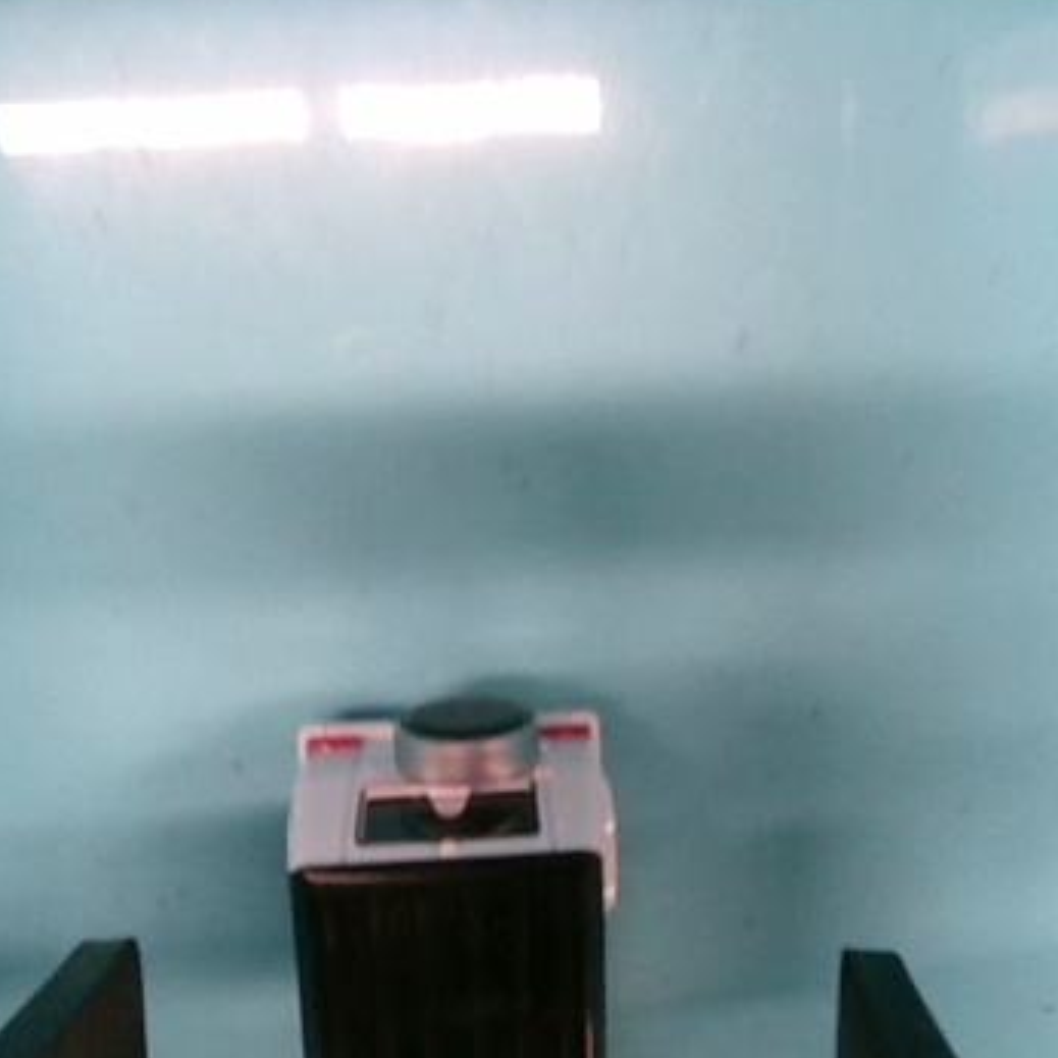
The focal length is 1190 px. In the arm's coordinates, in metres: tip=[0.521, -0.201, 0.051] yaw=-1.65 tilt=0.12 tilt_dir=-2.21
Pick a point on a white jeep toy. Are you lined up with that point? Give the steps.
White jeep toy: at (457, 1032)
Where the gripper would land: (501, 979)
Offset right in the image ≈ -0.007 m
Offset up in the image ≈ -0.007 m
Image right, in the arm's axes = (cos(yaw), sin(yaw)) = (cos(-1.65), sin(-1.65)) = (-0.079, -0.997)
Image up, in the arm's axes = (-sin(yaw), cos(yaw)) = (0.997, -0.079)
Move = offset right × image right + offset up × image up = -0.007 × (-0.079, -0.997) + (-0.007) × (0.997, -0.079) = (-0.006, 0.008) m
Goal = tip + move = (0.521, -0.201) + (-0.006, 0.008) = (0.515, -0.193) m
Distance to move = √((-0.006)² + 0.008²) = 0.010 m
Lined up (within 0.02 m)? 0.010 < 0.02, so yes
